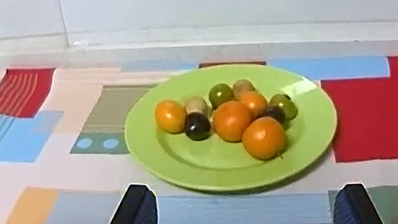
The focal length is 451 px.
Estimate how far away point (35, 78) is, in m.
0.581
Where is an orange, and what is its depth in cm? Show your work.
Location: (263, 138)
Edge pixels: (249, 155), (280, 124)
Span in pixels = sqrt((280 - 249)^2 + (155 - 124)^2) = 44 px
Actual span ≈ 4.1 cm
Depth = focal length * actual span / span in pixels = 451 * 4.1 / 44 = 42.0 cm
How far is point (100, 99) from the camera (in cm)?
54.6
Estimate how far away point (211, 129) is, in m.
0.473
